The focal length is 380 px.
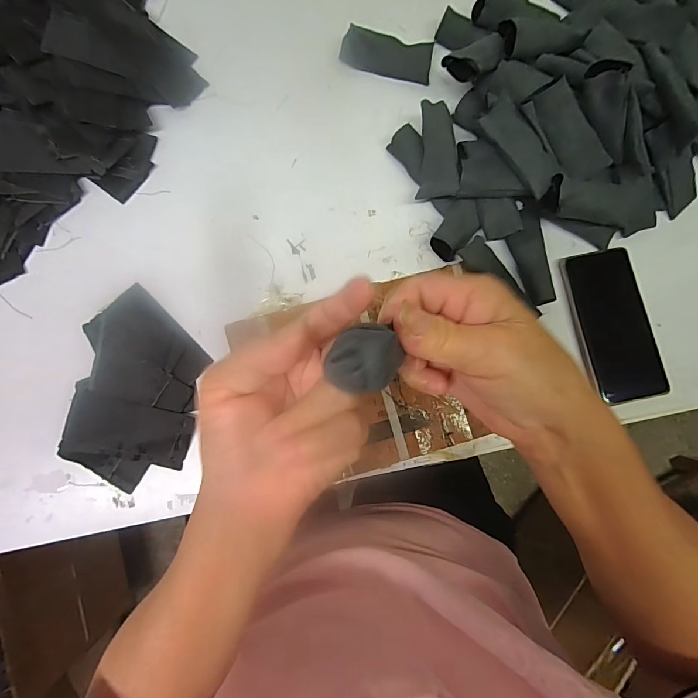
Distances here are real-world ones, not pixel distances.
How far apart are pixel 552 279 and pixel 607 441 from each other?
0.880 ft

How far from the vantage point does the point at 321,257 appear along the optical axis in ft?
1.328

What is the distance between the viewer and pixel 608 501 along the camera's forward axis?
19.7 cm

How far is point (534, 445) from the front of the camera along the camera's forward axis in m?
0.199

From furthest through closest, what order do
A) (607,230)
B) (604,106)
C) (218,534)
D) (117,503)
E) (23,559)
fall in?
(23,559)
(607,230)
(117,503)
(604,106)
(218,534)

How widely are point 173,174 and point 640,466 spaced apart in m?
0.474

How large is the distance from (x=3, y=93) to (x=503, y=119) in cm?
47.9

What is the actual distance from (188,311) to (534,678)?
0.385 meters

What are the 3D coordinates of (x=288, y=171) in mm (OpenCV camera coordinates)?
(-66, -196, 415)

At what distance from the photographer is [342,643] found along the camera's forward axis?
23.8cm

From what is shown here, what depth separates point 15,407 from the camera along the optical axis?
1.203 ft

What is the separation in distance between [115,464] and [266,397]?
27.9cm

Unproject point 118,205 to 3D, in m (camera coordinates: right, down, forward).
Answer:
(-0.246, -0.153, 0.401)

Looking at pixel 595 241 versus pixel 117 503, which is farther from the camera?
pixel 595 241

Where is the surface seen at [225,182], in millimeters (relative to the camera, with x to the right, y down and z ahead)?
(-134, -180, 408)

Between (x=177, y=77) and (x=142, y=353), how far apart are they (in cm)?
30.7

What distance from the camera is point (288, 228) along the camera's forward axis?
0.406 m

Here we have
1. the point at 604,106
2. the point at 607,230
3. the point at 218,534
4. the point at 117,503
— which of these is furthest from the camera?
the point at 607,230

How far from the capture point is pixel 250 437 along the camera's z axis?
168 mm

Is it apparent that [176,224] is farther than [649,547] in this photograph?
Yes

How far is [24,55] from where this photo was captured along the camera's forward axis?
0.361 metres

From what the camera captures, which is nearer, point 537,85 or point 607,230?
point 537,85

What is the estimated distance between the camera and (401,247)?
0.409 meters
